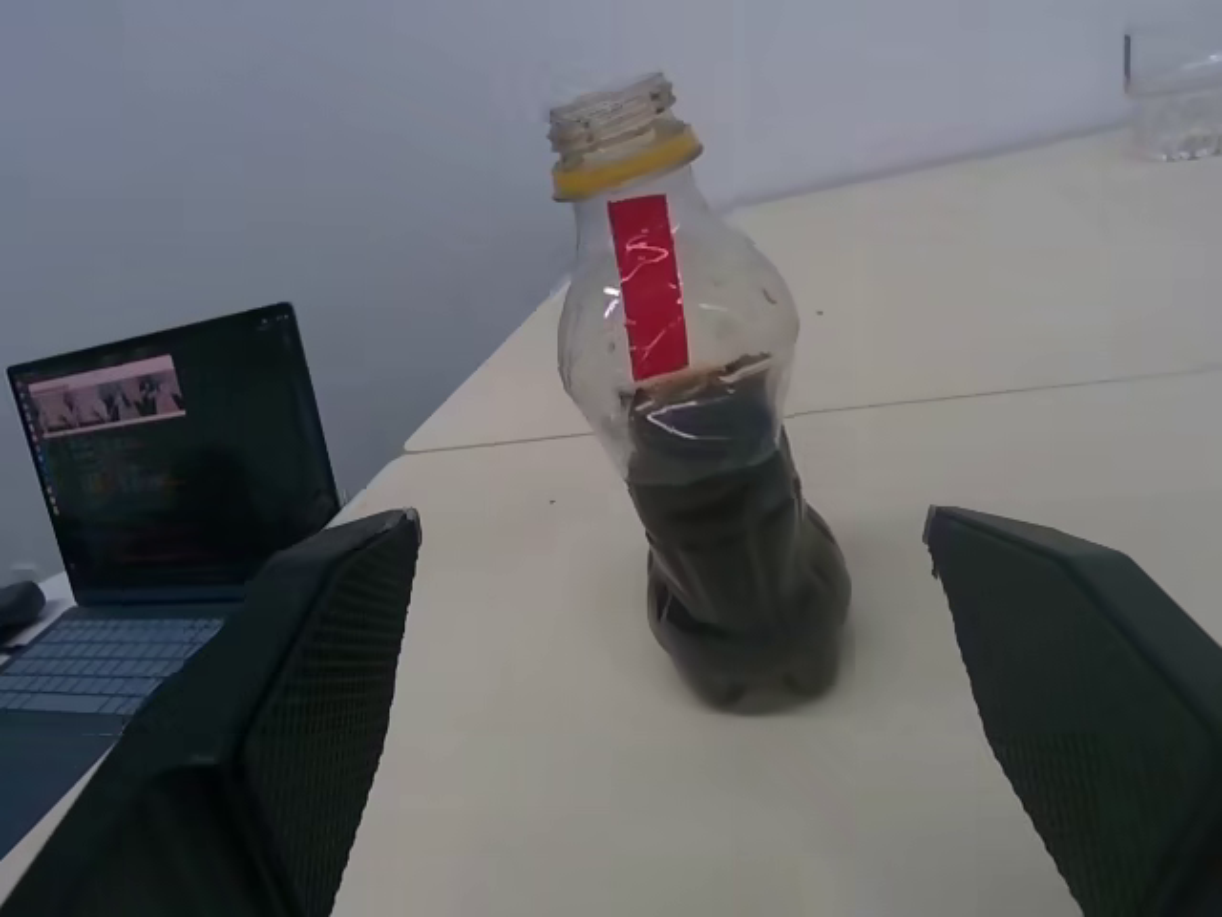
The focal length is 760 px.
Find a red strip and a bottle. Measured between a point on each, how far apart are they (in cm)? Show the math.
Red strip: pixel (652, 291), depth ≈ 15.4 cm
Bottle: pixel (680, 316), depth ≈ 15.5 cm
Offset across the image ≈ 0.8 cm
Depth offset = 15.5 − 15.4 = 0.1 cm
Straight-line distance = √(offset across the image² + depth offset²) = √(0.8² + 0.1²) = 0.8 cm
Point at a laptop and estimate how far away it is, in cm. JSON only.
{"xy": [117, 425], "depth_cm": 61.4}
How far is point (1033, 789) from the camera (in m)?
0.079
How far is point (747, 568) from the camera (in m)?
0.170
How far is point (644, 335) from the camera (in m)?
0.156
